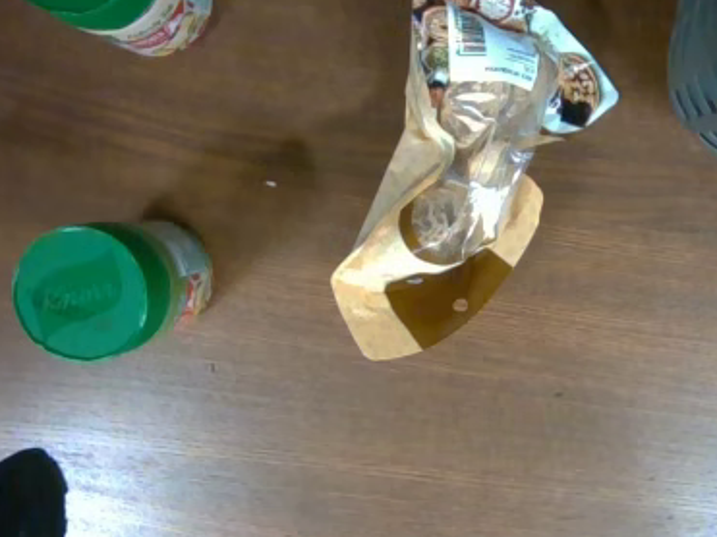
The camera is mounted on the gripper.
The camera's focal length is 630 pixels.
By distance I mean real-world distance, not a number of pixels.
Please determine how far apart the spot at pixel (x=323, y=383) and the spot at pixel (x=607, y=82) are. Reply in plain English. About 24.2 centimetres apart.
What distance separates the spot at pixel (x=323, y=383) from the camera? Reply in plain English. Maybe 38.8 centimetres.
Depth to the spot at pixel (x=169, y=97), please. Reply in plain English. Roughly 38.5 centimetres.
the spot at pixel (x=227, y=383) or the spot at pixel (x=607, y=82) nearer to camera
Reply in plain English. The spot at pixel (x=607, y=82) is in front.
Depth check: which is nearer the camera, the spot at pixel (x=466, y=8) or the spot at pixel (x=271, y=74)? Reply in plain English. Should be the spot at pixel (x=466, y=8).
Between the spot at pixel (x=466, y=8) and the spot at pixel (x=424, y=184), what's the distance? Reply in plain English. Just about 8.5 centimetres.
